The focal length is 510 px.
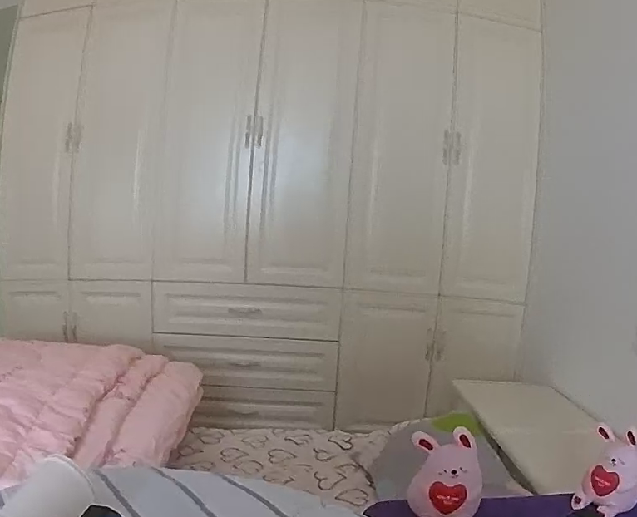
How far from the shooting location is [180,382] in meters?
1.535

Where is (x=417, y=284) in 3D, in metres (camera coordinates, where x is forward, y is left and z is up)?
(2.077, -0.405, -0.102)

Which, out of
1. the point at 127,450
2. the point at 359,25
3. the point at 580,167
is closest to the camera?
the point at 127,450

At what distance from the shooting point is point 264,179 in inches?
80.51

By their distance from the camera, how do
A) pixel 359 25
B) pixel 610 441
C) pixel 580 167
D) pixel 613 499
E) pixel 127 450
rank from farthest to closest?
pixel 359 25
pixel 580 167
pixel 127 450
pixel 610 441
pixel 613 499

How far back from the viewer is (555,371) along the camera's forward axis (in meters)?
1.722

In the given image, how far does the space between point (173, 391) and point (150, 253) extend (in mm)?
778

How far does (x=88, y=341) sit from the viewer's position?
6.728 ft

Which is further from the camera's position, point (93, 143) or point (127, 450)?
point (93, 143)

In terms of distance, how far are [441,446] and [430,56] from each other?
5.754ft

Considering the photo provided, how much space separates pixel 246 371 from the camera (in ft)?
6.799

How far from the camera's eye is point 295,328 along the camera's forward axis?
207.6 centimetres

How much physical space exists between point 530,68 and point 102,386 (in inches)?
80.44

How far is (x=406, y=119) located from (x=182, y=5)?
42.16 inches

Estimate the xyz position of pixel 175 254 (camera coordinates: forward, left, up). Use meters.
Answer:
(2.055, 0.581, 0.029)

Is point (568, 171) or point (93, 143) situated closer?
point (568, 171)

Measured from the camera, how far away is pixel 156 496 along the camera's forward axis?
19.00 inches

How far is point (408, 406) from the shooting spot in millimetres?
2093

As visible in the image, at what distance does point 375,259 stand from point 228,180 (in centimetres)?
67.3

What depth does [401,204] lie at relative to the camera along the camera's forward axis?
2.058 m

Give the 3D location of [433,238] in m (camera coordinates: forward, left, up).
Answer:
(2.066, -0.466, 0.091)

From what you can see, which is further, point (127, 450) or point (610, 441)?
point (127, 450)

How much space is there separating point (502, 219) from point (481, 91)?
556mm
